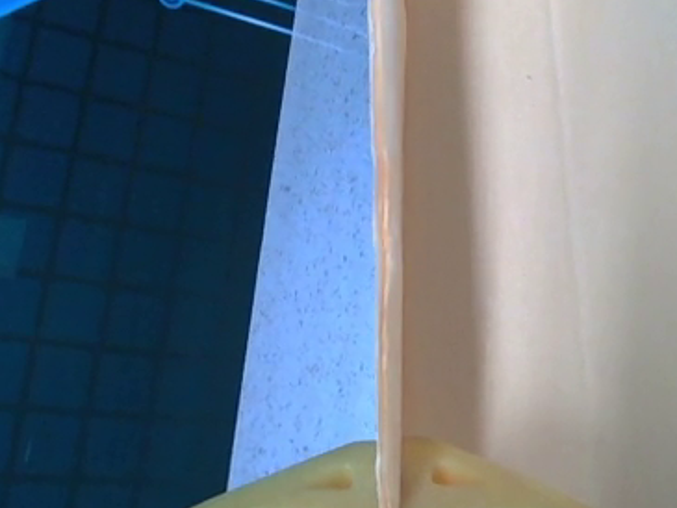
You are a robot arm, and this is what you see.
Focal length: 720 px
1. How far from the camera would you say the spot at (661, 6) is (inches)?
5.5 inches
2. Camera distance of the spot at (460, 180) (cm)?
12.1 centimeters
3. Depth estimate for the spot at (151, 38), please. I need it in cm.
46.8 centimeters
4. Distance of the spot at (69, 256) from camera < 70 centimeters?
yes
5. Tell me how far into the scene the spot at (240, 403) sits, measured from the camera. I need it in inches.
18.4 inches
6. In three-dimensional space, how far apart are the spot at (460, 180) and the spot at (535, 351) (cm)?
3.1 centimeters
